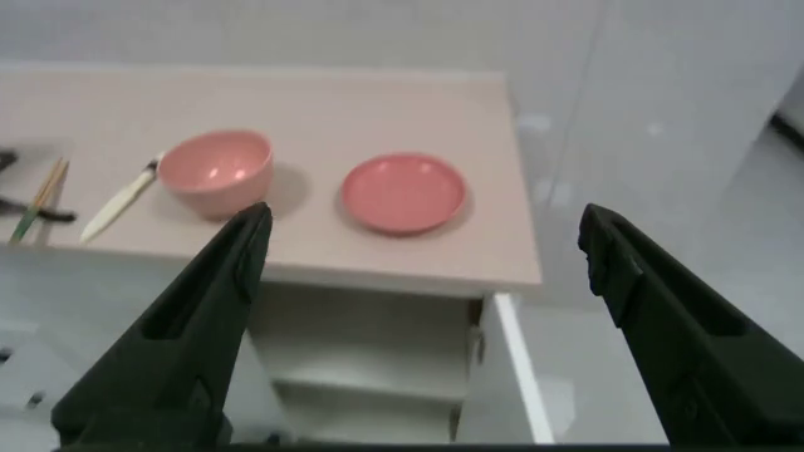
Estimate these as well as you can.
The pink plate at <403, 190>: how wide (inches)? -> 6.6 inches
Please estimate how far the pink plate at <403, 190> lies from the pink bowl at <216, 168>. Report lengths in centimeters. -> 27.4 centimeters
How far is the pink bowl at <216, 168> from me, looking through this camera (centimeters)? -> 59.8 centimeters
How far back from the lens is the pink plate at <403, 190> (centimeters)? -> 59.5 centimeters
